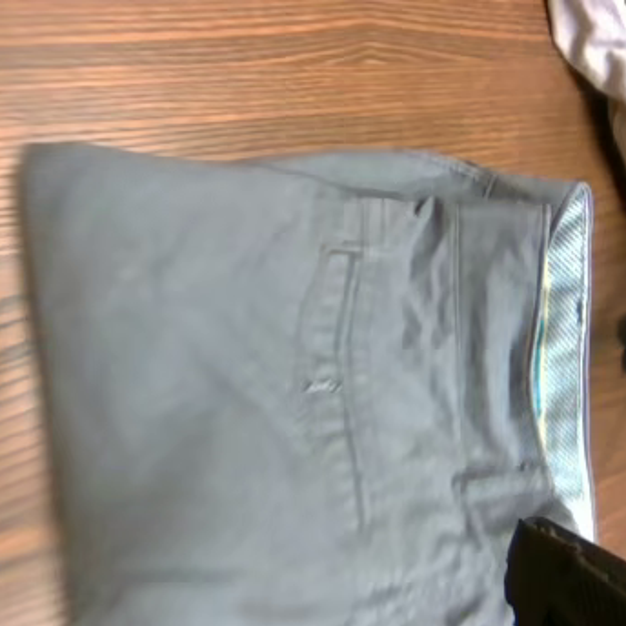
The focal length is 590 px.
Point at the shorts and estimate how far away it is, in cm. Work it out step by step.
Pixel: (284, 401)
Edges: (44, 399), (586, 399)
Apparent size = 586 - 44 = 542 px
Real size: about 26.0 cm
Depth = focal length * real size / apparent size = 590 * 26.0 / 542 = 28.3 cm
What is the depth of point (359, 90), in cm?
33.0
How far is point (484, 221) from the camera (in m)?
0.289
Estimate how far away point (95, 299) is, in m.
0.259
